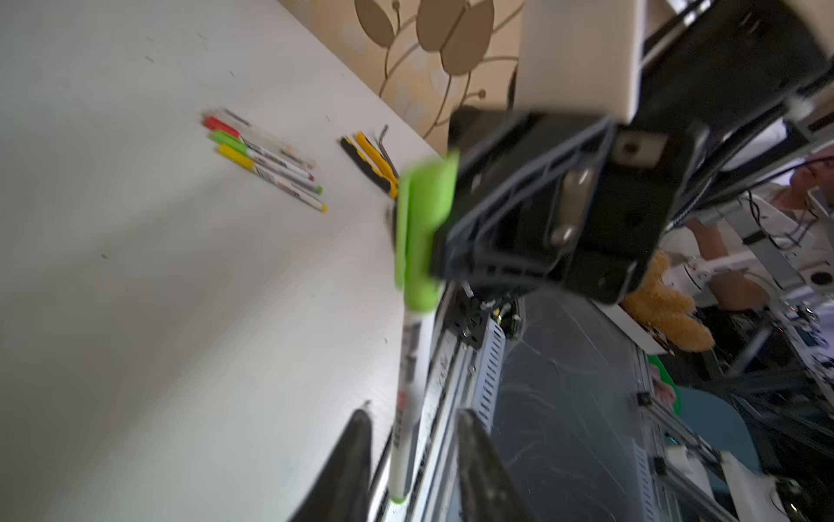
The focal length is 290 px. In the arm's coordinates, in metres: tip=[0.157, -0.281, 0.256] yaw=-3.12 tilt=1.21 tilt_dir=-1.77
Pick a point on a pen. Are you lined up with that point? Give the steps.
Pen: at (224, 149)
Where the gripper would land, going straight down: (276, 485)
Gap right in the picture ~ -0.154 m
Gap up in the picture ~ 0.310 m
Picture right, in the arm's axes = (cos(yaw), sin(yaw)) = (cos(-3.12), sin(-3.12)) = (-1.000, -0.022)
Picture up, in the arm's axes = (-sin(yaw), cos(yaw)) = (0.022, -1.000)
Move = gap right * picture right + gap up * picture up = -0.154 * (-1.000, -0.022) + 0.310 * (0.022, -1.000) = (0.161, -0.307) m
New position = tip + move = (0.157, -0.281) + (0.161, -0.307) = (0.318, -0.588) m
Length of the move = sqrt(0.161**2 + (-0.307)**2) = 0.347 m
Lined up (within 0.02 m)? 0.347 >= 0.02, so no
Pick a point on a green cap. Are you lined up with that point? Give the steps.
Green cap: at (427, 183)
Where the gripper would land, going straight down: (276, 485)
Gap right in the picture ~ -0.027 m (measured in the arm's xy plane; from this camera angle, the point appears right of the landing spot)
Gap up in the picture ~ 0.039 m
Picture right, in the arm's axes = (cos(yaw), sin(yaw)) = (cos(-3.12), sin(-3.12)) = (-1.000, -0.022)
Picture up, in the arm's axes = (-sin(yaw), cos(yaw)) = (0.022, -1.000)
Move = gap right * picture right + gap up * picture up = -0.027 * (-1.000, -0.022) + 0.039 * (0.022, -1.000) = (0.028, -0.038) m
New position = tip + move = (0.157, -0.281) + (0.028, -0.038) = (0.185, -0.319) m
Length of the move = sqrt(0.028**2 + (-0.038)**2) = 0.047 m
Lined up (within 0.02 m)? 0.047 >= 0.02, so no
